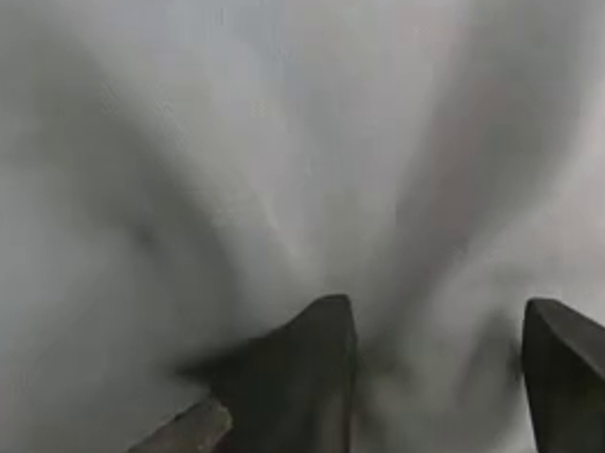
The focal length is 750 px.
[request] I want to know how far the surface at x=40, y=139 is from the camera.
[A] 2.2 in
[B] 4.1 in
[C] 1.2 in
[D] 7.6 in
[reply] [B]
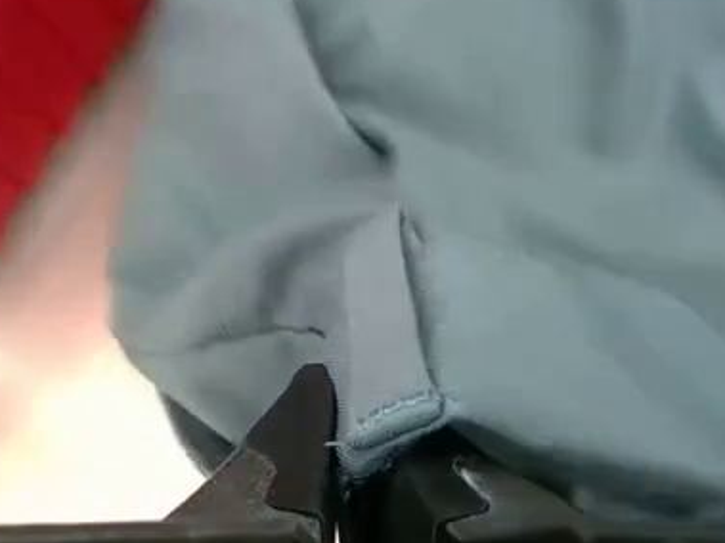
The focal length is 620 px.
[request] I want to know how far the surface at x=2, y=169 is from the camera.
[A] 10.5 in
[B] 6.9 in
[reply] [A]
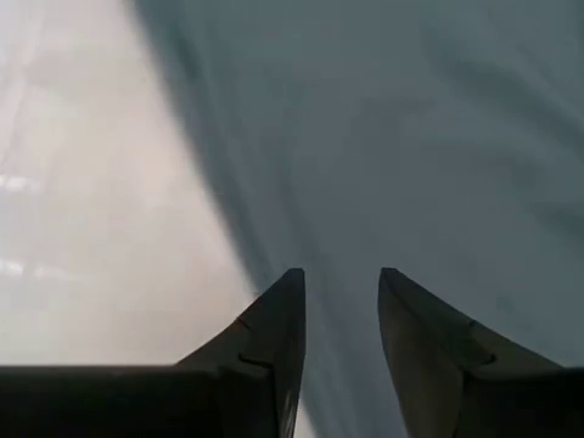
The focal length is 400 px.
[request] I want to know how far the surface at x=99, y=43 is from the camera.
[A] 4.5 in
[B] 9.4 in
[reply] [B]
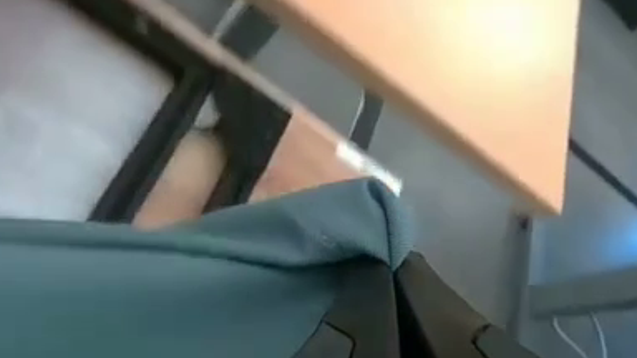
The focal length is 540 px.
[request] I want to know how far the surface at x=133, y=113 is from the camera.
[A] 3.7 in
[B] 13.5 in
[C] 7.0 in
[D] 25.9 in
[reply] [B]
